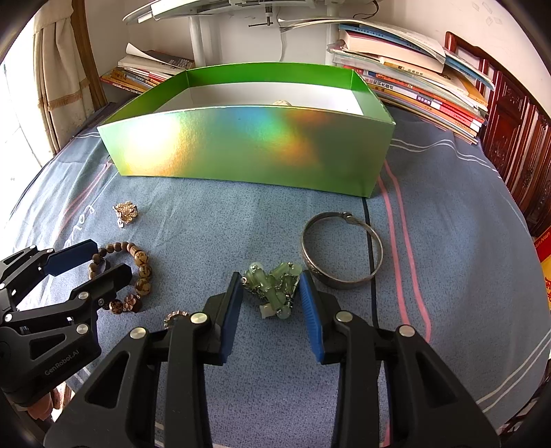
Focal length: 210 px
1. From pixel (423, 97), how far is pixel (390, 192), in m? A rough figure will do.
Roughly 0.27 m in a straight line.
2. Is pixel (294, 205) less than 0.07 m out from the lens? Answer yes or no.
No.
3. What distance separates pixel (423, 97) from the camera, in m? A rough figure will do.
Close to 0.26 m.
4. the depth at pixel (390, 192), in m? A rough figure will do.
Maybe 0.17 m.
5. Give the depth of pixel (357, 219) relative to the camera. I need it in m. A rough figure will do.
Close to 0.15 m.
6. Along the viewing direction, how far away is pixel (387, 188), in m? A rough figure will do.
It's roughly 0.17 m from the lens.
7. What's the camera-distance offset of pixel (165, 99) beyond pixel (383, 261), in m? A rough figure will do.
The gap is 0.11 m.
